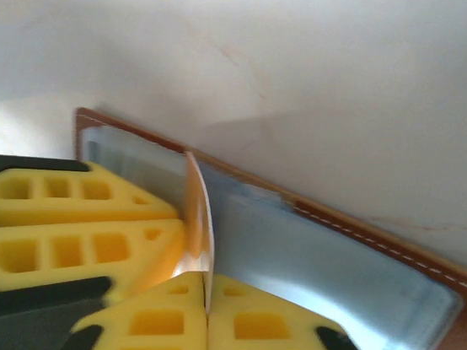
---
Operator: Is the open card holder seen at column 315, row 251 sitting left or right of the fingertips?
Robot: Right
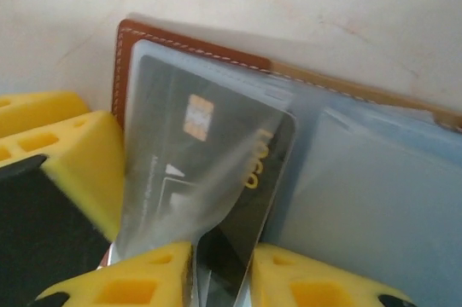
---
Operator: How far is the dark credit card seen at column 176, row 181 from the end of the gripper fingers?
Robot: 2.6 centimeters
